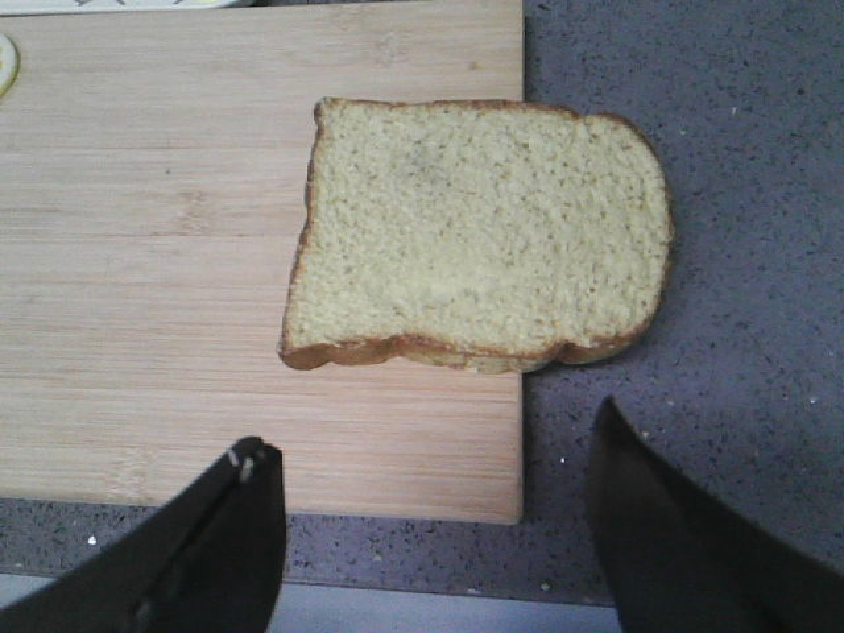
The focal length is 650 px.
Question: What vertical correction in the tool frame aligns the tool tip with the bread?
Answer: up 8 millimetres

Question: Tell me the sideways offset of the bread relative to the end effector.
A. right 22 millimetres
B. left 22 millimetres
Answer: A

Question: Operator question: is the cutting board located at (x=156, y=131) on the right of the gripper?
A. No
B. Yes
Answer: A

Question: How far is the cutting board beyond where the jaws currently end, along the gripper axis?
A. 329 millimetres
B. 212 millimetres
C. 137 millimetres
Answer: B

Question: How far must the end effector move forward until its tips are level with the bread?
A. 211 millimetres
B. 91 millimetres
C. 138 millimetres
Answer: C

